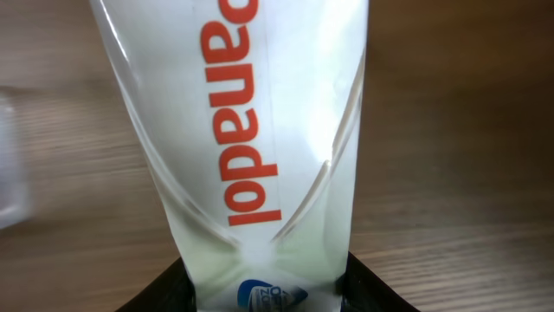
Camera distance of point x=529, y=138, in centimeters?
I'd estimate 22.2 cm.
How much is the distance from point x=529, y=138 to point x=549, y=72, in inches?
The distance is about 2.1 in.
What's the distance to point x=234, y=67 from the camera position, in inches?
Roughly 2.4 in from the viewpoint.
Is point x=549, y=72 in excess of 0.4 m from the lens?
no
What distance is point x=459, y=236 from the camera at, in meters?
I'd say 0.227 m.
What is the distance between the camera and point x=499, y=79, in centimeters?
Roughly 21.9 cm from the viewpoint.
